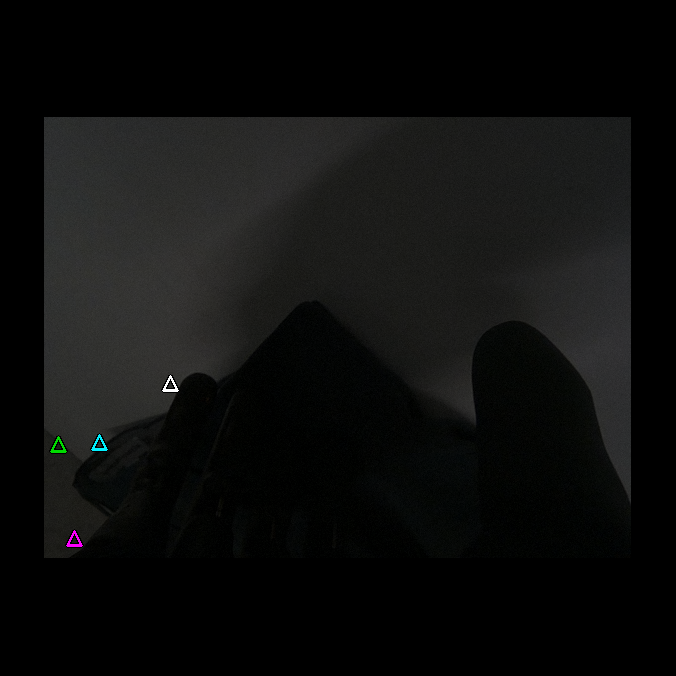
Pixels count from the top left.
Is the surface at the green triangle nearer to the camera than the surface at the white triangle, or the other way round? surface at the white triangle
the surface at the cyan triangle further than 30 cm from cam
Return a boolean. true
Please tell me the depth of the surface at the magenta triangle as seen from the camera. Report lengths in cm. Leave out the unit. 55.0
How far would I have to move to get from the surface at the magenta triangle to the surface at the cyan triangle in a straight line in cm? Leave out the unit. 17.4
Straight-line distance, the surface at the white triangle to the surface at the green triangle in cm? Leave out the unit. 32.1
